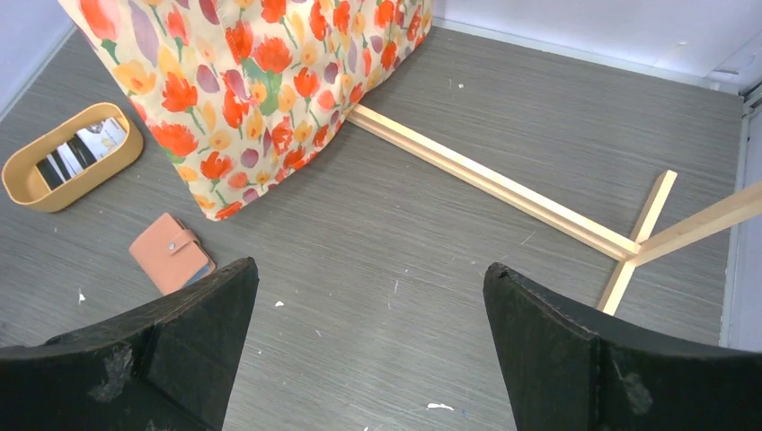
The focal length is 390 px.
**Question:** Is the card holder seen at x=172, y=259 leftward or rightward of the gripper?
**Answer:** Left.

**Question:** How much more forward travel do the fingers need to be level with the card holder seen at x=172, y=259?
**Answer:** 206 mm along the approach axis.

